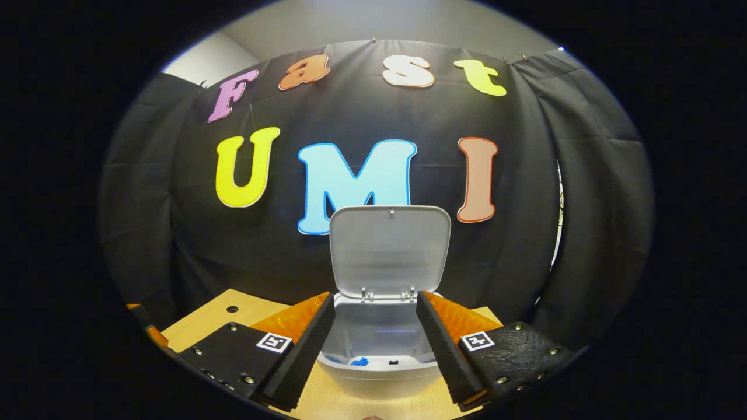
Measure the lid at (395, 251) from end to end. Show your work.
Physical span ~ 19.2 cm
Edges: (330, 251), (447, 251)
Span in the image = 447 - 330 = 117 px
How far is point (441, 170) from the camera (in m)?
0.490
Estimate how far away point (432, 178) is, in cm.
49.3
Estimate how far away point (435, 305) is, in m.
0.117
